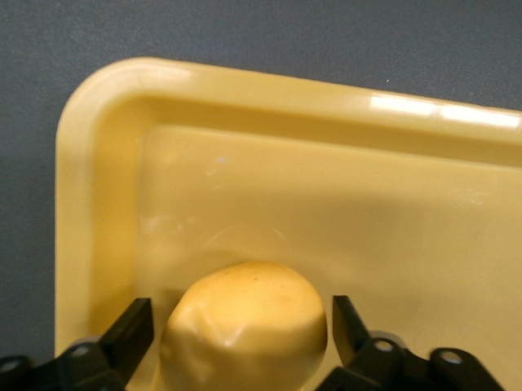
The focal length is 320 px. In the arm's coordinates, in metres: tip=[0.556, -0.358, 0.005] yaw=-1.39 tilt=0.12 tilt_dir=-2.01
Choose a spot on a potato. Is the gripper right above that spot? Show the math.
Potato: pixel (245, 325)
Spot straight below the gripper: (243, 318)
Gap right in the image ≈ -0.001 m
Gap up in the image ≈ 0.017 m (measured in the arm's xy plane; from this camera angle, the point appears below the landing spot)
Image right, in the arm's axes = (cos(yaw), sin(yaw)) = (cos(-1.39), sin(-1.39)) = (0.180, -0.984)
Image up, in the arm's axes = (-sin(yaw), cos(yaw)) = (0.984, 0.180)
Move = gap right · image right + gap up · image up = -0.001 · (0.180, -0.984) + 0.017 · (0.984, 0.180) = (0.017, 0.004) m
New position = tip + move = (0.556, -0.358) + (0.017, 0.004) = (0.573, -0.354) m
Length of the move = √(0.017² + 0.004²) = 0.017 m
Lined up (within 0.02 m)? 0.017 < 0.02, so yes
